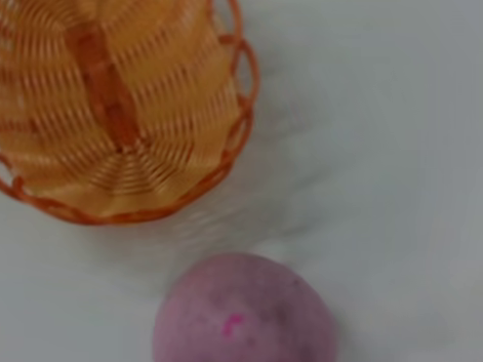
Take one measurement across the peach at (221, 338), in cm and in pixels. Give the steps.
Physical size ≈ 6.5 cm
Endpoints: (153, 338), (336, 338)
Size in pixels = 336 - 153 = 183 px
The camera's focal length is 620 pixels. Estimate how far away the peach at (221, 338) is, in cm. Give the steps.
Distance = focal length · physical size / size in pixels = 620 · 6.5 / 183 = 22.0 cm
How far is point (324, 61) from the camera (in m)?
0.298
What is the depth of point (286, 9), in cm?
31.2
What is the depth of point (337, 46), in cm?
30.1
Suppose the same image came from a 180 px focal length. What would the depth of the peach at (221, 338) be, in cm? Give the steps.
Distance = focal length · physical size / size in pixels = 180 · 6.5 / 183 = 6.4 cm
